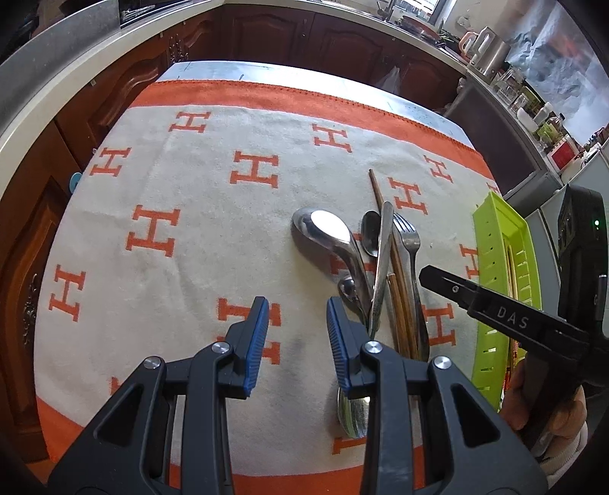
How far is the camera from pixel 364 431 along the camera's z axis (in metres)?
0.120

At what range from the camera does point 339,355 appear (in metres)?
0.080

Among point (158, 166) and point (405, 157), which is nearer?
point (158, 166)

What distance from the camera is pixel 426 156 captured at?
30.3cm

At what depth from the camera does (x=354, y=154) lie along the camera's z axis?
0.856 ft

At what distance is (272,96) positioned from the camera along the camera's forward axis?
0.938 ft

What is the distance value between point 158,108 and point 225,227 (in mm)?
218

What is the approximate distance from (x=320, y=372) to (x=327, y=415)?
36 millimetres

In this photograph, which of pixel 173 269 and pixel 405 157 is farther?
pixel 405 157

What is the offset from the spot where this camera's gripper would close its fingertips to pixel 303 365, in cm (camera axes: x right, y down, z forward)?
(0.4, 5.6, 2.1)

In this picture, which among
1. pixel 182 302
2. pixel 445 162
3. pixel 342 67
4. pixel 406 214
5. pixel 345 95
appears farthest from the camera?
pixel 342 67

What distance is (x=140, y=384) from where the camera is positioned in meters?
0.054

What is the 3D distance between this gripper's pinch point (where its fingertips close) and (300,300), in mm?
44

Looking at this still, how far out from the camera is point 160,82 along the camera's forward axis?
0.267 m

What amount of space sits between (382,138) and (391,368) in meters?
0.306

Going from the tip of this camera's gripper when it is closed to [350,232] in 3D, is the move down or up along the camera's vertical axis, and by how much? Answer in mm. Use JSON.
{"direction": "up", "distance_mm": 40}

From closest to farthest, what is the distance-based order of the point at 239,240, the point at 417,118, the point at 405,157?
the point at 239,240 < the point at 405,157 < the point at 417,118

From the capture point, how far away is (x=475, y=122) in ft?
2.239

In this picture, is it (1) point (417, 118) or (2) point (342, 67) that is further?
(2) point (342, 67)

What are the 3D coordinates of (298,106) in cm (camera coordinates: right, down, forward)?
(0.1, -18.1, 28.5)

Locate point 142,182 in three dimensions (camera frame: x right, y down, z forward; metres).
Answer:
(-0.153, -0.055, 0.187)

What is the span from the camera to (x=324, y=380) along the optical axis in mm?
149

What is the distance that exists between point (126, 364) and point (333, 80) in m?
0.494

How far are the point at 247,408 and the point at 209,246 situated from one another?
0.126m

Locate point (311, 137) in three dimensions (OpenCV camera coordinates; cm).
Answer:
(1.6, -12.0, 25.9)

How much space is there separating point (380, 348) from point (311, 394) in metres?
0.100

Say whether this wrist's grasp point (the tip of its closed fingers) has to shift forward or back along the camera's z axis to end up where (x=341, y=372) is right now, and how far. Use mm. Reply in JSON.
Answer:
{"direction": "back", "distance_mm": 59}
